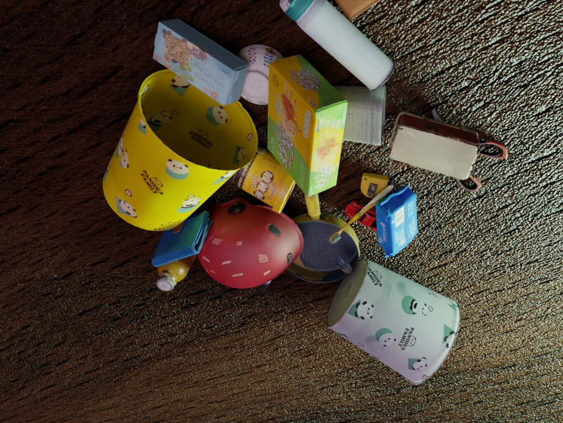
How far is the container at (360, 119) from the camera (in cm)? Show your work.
Edge pixels: (360, 86), (360, 143)
Physical span ≈ 10.9 cm
Span in pixels = 143 − 86 = 57 px
Focal length ≈ 540 px
Depth = focal length × physical span ÷ span in pixels = 540 × 10.9 ÷ 57 = 103.3 cm
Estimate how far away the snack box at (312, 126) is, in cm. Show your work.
Edge pixels: (308, 62), (305, 195)
Physical span ≈ 24.6 cm
Span in pixels = √((308 − 305)² + (195 − 62)²) = 133 px
Depth = focal length × physical span ÷ span in pixels = 540 × 24.6 ÷ 133 = 99.9 cm
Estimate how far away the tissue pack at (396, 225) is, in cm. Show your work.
Edge pixels: (394, 191), (398, 253)
Physical span ≈ 13.6 cm
Span in pixels = √((398 − 394)² + (253 − 191)²) = 62 px
Depth = focal length × physical span ÷ span in pixels = 540 × 13.6 ÷ 62 = 118.5 cm
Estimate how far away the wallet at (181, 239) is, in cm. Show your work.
Edge pixels: (152, 265), (208, 212)
Physical span ≈ 16.3 cm
Span in pixels = √((208 − 152)² + (265 − 212)²) = 77 px
Depth = focal length × physical span ÷ span in pixels = 540 × 16.3 ÷ 77 = 114.3 cm
